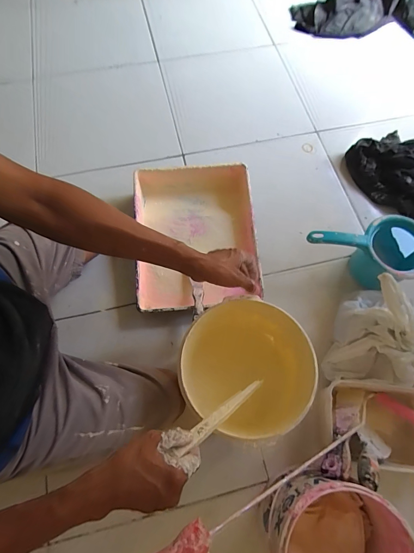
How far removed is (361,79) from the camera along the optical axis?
1257mm

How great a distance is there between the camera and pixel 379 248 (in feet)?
2.270

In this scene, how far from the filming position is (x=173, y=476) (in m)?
0.326

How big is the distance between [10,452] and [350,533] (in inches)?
19.97

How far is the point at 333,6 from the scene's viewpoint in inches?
40.55

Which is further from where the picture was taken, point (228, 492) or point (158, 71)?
point (158, 71)

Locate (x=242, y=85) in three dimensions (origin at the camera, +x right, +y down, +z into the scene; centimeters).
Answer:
(12.0, -63.9, 104.0)

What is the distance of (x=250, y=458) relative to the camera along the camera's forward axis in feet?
1.966

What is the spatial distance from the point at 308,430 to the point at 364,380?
0.142 m

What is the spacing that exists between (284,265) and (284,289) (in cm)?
6.3

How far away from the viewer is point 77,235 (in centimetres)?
38.7

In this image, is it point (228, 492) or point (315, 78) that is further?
point (315, 78)

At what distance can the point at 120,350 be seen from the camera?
689mm

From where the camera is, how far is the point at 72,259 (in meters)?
0.608

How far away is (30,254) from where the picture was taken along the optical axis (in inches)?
21.20

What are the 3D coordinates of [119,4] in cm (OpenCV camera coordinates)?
(-29.8, -92.4, 105.5)

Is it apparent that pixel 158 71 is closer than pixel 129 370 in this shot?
No

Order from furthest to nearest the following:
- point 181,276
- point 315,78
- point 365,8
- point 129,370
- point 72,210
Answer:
point 315,78 > point 365,8 > point 181,276 > point 129,370 > point 72,210

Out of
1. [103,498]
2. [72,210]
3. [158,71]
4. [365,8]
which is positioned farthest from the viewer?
[365,8]

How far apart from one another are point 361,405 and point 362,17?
1228 millimetres

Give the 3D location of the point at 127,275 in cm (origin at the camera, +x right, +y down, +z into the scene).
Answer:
(-18.2, -0.3, 71.1)

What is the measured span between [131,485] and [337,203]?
0.801m

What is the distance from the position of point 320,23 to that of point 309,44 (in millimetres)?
104
